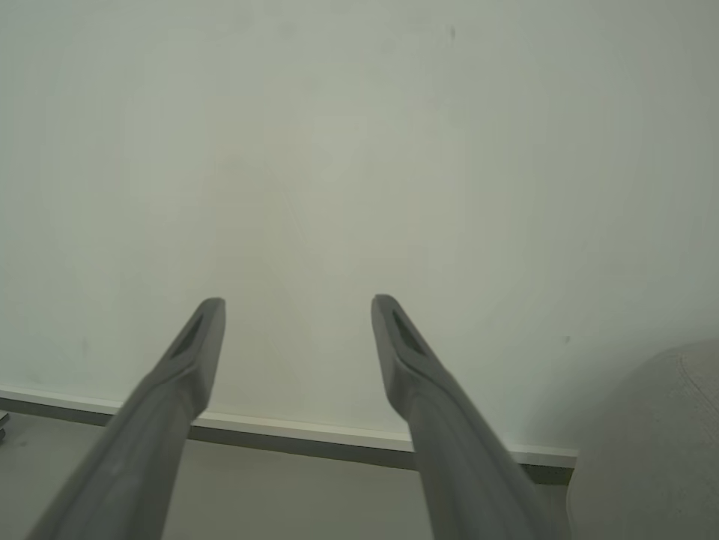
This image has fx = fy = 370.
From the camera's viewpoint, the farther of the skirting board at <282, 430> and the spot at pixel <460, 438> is the skirting board at <282, 430>.
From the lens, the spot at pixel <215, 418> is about 572 millimetres away.
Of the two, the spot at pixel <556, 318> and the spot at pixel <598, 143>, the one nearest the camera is the spot at pixel <598, 143>.
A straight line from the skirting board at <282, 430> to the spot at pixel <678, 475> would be 468 millimetres long.
